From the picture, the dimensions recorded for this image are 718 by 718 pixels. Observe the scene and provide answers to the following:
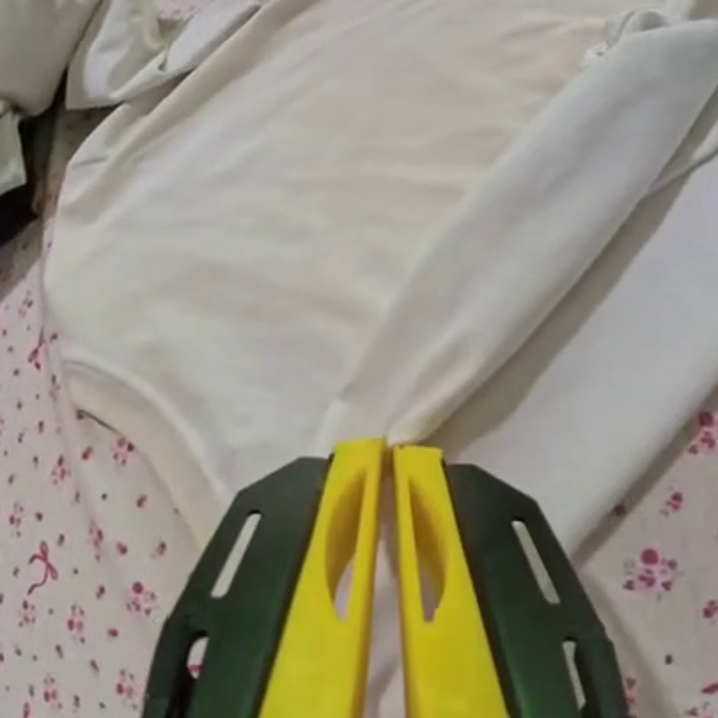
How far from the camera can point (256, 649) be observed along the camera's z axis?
2.60 inches

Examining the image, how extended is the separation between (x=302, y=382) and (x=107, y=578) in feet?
0.438

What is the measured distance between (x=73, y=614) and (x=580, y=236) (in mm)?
285

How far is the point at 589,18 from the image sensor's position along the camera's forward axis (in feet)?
0.724

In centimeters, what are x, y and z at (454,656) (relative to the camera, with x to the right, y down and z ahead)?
(1.4, 4.4, 6.5)

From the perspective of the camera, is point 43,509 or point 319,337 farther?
point 43,509

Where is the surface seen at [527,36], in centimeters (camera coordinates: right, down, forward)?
(8.2, -17.0, 22.3)

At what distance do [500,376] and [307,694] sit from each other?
0.452 feet

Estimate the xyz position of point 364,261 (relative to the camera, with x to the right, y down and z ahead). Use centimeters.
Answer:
(0.2, -4.2, 21.3)

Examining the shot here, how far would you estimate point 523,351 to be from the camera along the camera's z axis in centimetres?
17.6

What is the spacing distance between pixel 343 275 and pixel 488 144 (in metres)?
0.090

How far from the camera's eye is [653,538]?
14.2 centimetres

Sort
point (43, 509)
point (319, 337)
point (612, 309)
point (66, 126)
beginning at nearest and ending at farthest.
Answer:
point (612, 309) < point (319, 337) < point (43, 509) < point (66, 126)

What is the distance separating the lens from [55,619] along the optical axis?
0.205 meters

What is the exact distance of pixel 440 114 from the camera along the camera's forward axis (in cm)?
23.2

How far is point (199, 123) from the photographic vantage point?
28.8 centimetres

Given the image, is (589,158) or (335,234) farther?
(335,234)

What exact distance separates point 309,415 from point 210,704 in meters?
0.139

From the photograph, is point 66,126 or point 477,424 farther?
point 66,126

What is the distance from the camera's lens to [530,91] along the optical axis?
21.3 centimetres

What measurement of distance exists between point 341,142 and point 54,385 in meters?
0.201

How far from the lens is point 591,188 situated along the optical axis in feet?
0.592

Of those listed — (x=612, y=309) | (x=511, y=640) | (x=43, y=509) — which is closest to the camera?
(x=511, y=640)
